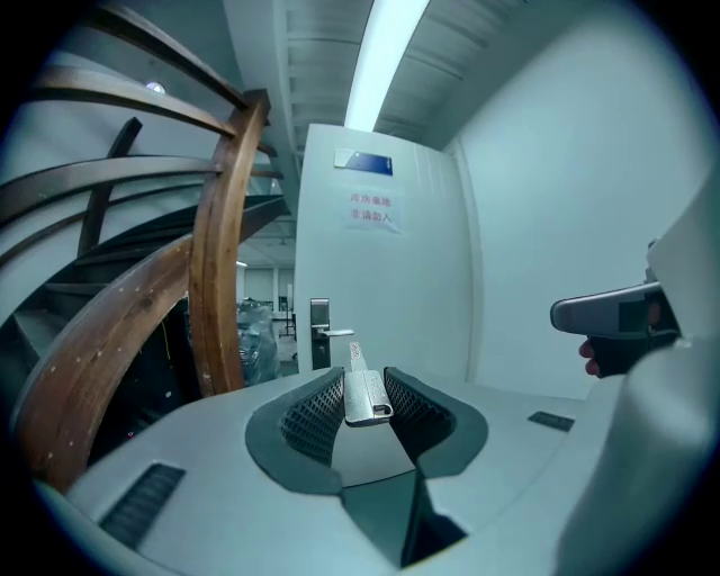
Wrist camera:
Q1. Let me know the depth of the lock near <320, 335>. In centimetres, please.
A1. approx. 61 cm

Q2. quick q: the key near <362, 387> under 20 cm from the cam? Reply YES or NO.
A2. YES

Q3. Not the pixel distance, the real one: how far is the lock near <320, 335> from the key near <362, 387>? In centimetres, please.
A3. approx. 55 cm

Q4. Which of these two is further from the camera: the point at <304, 165>, the point at <253, 282>?
A4. the point at <253, 282>

Q5. What is the true 3D distance from the point at <253, 282> to the point at <392, 357>? In centimetres, please.
A5. approx. 280 cm

Q6. Work out how far the point at <298, 253> is from the camera's viewpoint. In centimetres, please.
A6. approx. 61 cm

Q7. what depth is the point at <326, 187> at
In centimetres, please.
A7. approx. 64 cm

